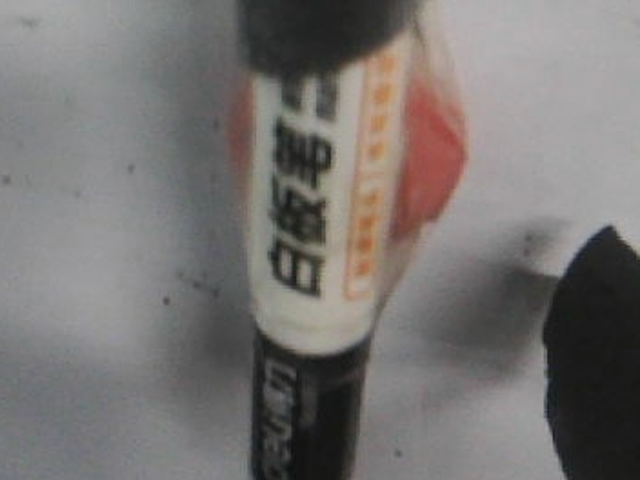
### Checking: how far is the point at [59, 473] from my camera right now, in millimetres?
Approx. 179mm

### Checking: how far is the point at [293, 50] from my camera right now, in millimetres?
Approx. 80mm

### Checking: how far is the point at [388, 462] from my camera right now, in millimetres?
Approx. 166mm

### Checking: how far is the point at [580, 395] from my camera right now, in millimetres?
Approx. 109mm

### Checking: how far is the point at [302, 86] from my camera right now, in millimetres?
Approx. 82mm

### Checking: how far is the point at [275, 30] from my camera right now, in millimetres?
Approx. 80mm

